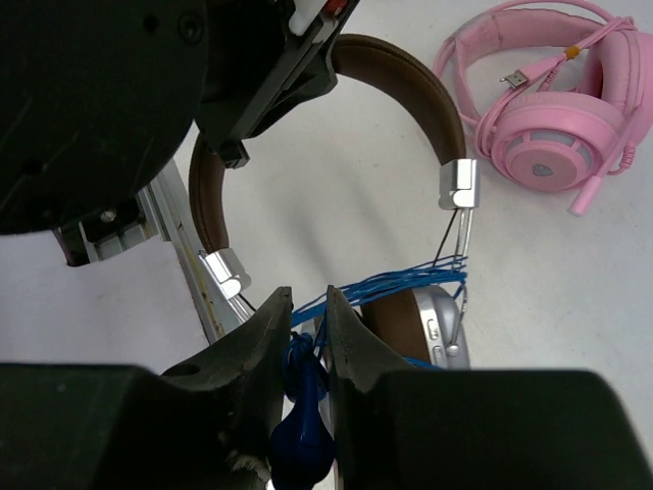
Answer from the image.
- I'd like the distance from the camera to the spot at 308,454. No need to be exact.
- 9cm.
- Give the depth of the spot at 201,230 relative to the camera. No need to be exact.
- 21cm.
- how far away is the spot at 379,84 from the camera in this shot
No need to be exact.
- 23cm.
